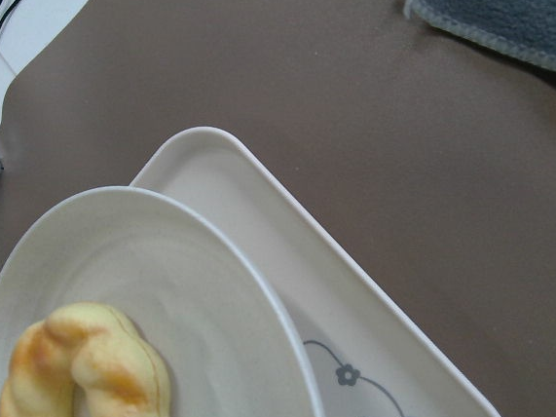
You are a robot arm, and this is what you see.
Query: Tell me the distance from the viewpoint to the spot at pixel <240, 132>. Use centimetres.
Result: 23.3 centimetres.
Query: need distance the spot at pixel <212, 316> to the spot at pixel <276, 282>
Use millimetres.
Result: 39 millimetres.
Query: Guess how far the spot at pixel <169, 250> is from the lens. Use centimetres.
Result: 19.6 centimetres.
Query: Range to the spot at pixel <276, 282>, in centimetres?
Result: 21.5 centimetres.
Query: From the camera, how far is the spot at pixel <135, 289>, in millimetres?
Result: 209 millimetres.
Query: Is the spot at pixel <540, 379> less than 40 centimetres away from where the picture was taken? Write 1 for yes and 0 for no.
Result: 1
